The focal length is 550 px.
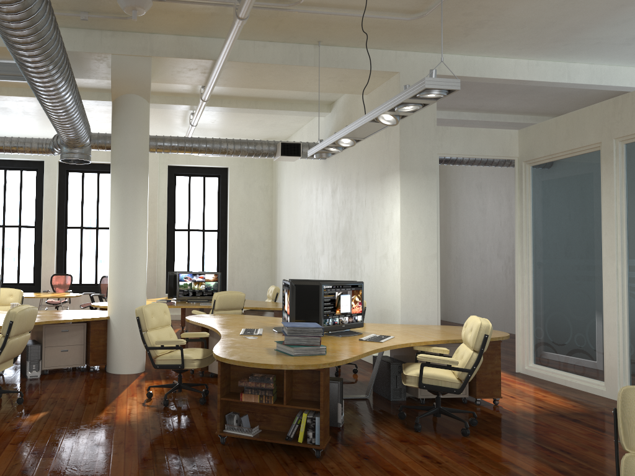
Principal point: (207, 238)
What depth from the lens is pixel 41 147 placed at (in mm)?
10257

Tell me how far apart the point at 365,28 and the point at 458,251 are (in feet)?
29.5

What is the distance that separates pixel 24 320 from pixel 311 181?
730 centimetres

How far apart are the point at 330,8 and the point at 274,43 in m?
1.12

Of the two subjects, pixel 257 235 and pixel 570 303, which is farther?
pixel 257 235

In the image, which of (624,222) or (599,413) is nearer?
(599,413)

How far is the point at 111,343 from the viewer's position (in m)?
7.27

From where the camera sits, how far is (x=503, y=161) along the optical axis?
10.8 m

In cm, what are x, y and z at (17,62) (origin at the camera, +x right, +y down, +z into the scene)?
(-183, -169, 529)

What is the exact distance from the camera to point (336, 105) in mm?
9951

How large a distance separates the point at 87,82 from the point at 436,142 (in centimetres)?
552

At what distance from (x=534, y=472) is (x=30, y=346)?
17.8 feet

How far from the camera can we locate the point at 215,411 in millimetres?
5452

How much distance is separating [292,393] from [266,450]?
1.61ft

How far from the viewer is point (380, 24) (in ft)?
22.2

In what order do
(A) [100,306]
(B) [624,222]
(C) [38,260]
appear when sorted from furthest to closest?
(C) [38,260] → (A) [100,306] → (B) [624,222]

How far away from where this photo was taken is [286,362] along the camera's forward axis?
4105 mm

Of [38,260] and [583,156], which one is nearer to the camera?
[583,156]

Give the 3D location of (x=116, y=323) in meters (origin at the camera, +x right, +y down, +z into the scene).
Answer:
(-1.20, 1.13, 7.24)

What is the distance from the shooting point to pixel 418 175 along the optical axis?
24.8 feet

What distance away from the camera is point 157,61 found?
7.29m

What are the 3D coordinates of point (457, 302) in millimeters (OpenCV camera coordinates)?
(6414, 1660, 14090)

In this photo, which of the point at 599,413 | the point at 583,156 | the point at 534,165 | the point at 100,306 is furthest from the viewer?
the point at 100,306
